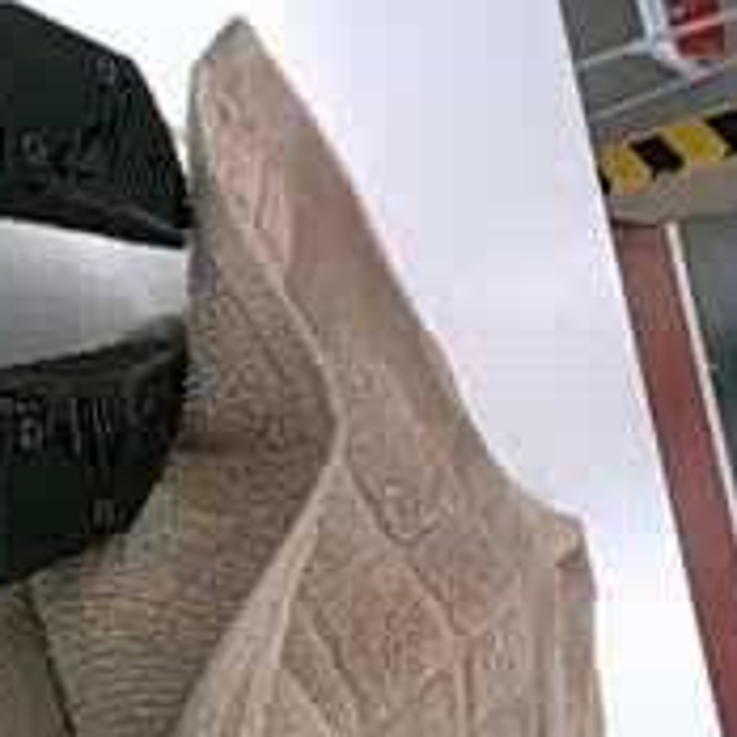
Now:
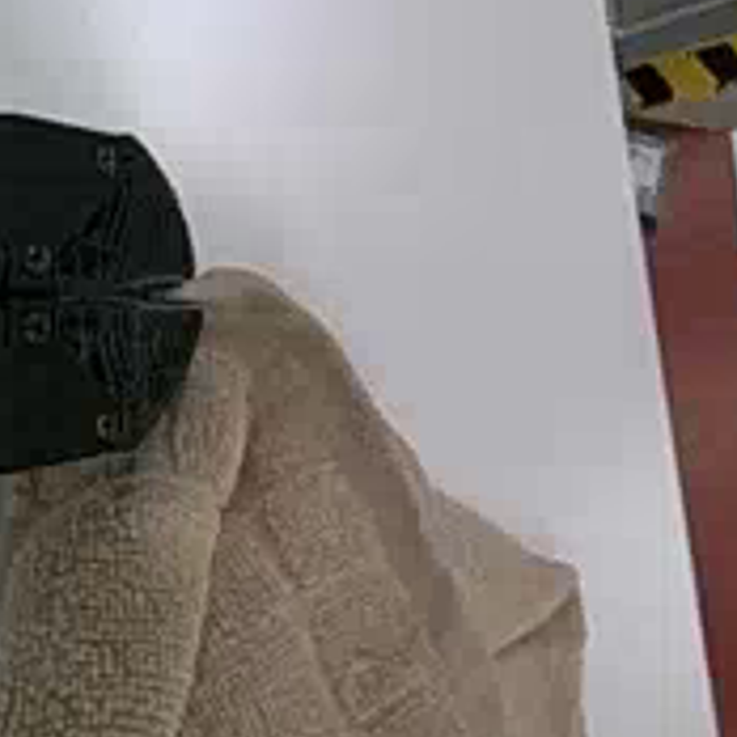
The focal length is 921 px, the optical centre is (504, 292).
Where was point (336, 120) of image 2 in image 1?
[344, 96]
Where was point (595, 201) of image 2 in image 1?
[568, 203]
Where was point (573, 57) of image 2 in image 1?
[541, 75]
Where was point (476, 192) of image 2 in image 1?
[466, 178]
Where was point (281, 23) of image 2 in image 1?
[295, 6]
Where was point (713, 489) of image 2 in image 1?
hidden
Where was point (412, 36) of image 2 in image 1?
[404, 34]
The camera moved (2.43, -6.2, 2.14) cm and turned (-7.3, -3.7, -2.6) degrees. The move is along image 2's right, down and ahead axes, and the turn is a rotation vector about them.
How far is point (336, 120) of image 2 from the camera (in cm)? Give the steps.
In image 1: (344, 96)
Lens distortion: small
Without the rotation = (344, 96) rotated by (7.3, 3.7, 2.6) degrees = (412, -34)
Shift in y = -34 - 120 = -154 px
Pixels from centre = -34 - 292 = -326 px
Depth = (focal length * move down - pixels from centre * move ahead) / shift = (921 * (-6.2) - (-326) * 2.14) / (-154) = (-5710.2 - (-697.64)) / (-154) = -5012.56 / (-154) = 32.5 cm
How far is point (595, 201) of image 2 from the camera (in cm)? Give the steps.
In image 1: (568, 203)
Lens distortion: small
Without the rotation = (568, 203) rotated by (7.3, 3.7, 2.6) degrees = (637, 86)
Shift in y = 86 - 201 = -115 px
Pixels from centre = 86 - 292 = -206 px
Depth = (focal length * move down - pixels from centre * move ahead) / shift = (921 * (-6.2) - (-206) * 2.14) / (-115) = (-5710.2 - (-440.84)) / (-115) = -5269.36 / (-115) = 45.8 cm
